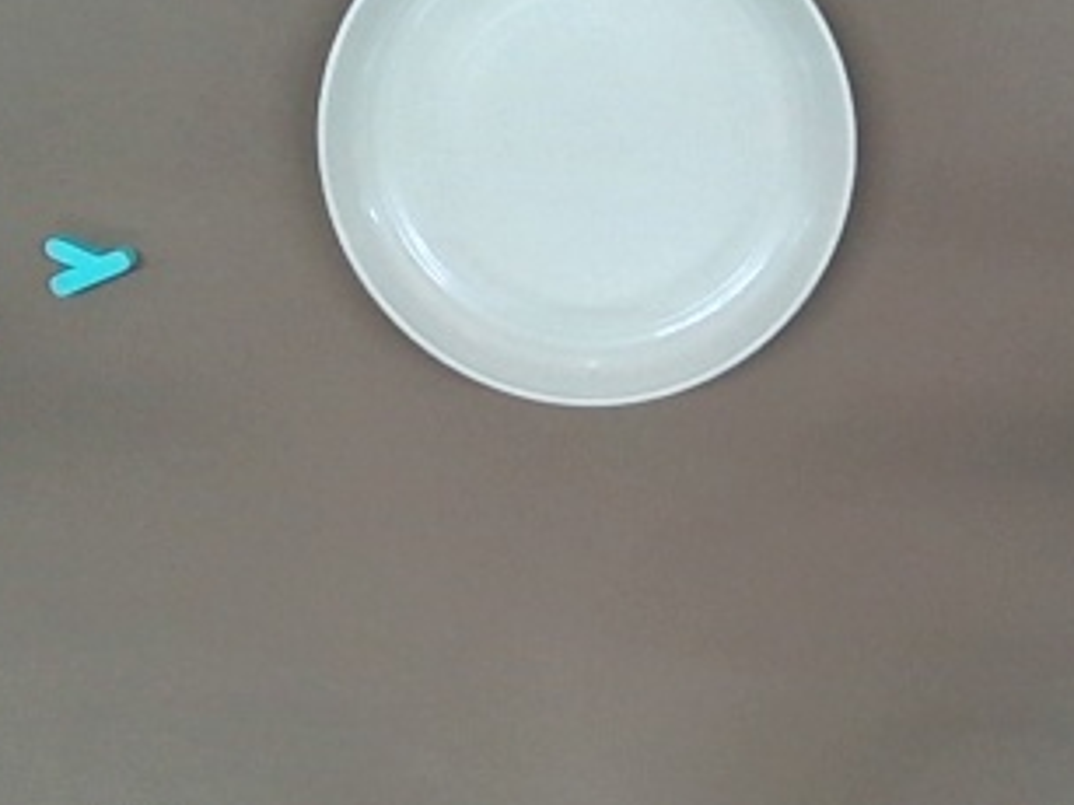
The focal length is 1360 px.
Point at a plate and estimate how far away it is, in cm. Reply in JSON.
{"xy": [585, 110], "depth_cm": 51.3}
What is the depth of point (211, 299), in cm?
54.6
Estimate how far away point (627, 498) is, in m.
0.576
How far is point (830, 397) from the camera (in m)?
0.559
